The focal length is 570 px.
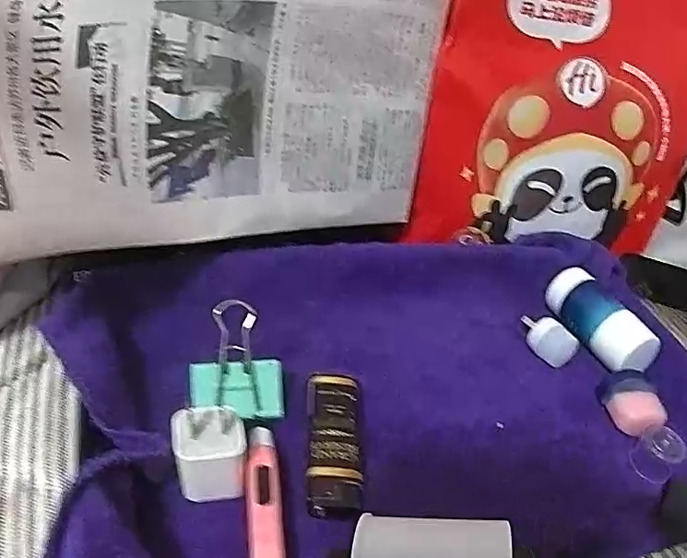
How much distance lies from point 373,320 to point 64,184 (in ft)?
0.613

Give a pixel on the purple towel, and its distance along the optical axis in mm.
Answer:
(456, 408), 277 mm

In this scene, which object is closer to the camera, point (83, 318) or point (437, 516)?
point (437, 516)

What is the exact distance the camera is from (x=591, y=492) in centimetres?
23.9

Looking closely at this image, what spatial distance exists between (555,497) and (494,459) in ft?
0.113

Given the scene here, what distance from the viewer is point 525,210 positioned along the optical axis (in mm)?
368

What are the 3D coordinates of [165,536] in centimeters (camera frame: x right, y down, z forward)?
(-7.2, 9.5, 19.6)

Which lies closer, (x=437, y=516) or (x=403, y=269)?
(x=437, y=516)

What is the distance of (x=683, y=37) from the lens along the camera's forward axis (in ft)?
1.063

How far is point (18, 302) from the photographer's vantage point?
300 mm

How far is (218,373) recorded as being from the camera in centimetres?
25.1

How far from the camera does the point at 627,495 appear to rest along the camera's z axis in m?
0.239

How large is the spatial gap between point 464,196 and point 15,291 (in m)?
0.279

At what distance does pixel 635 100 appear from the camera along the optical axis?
1.128ft

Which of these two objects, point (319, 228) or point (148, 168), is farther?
point (319, 228)

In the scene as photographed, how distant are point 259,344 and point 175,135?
0.119m

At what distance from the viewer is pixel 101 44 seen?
9.44 inches

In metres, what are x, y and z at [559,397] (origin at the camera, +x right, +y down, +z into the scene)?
(0.120, 0.064, 0.294)
